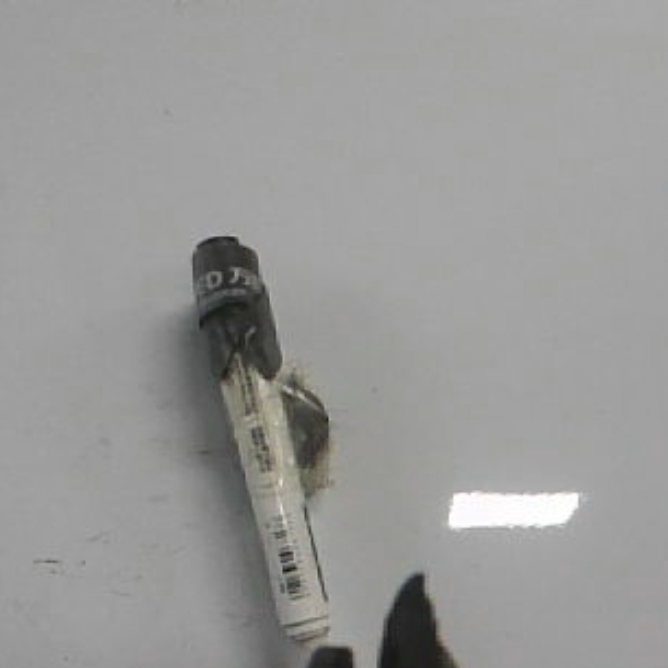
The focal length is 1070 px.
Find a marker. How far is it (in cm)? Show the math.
Location: (235, 307)
Edge pixels: (216, 237), (309, 638)
Span in the image = √((309 − 216)² + (638 − 237)²) = 412 px
True span ≈ 11.6 cm
Depth = focal length × true span ÷ span in the image = 1070 × 11.6 ÷ 412 = 30.1 cm
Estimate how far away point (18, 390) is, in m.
0.328
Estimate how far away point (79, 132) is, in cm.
33.6
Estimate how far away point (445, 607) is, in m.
0.326
